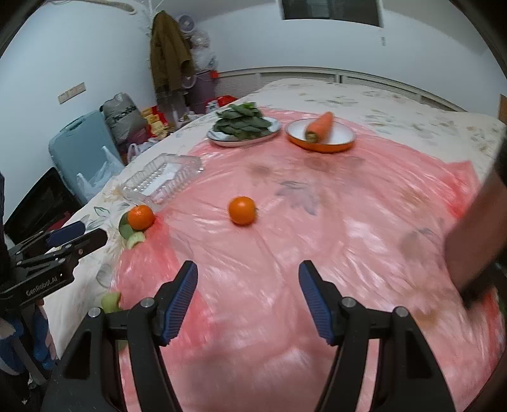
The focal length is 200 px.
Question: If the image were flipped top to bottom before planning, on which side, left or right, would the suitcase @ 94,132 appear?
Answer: Left.

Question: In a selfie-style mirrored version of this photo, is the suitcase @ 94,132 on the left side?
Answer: No.

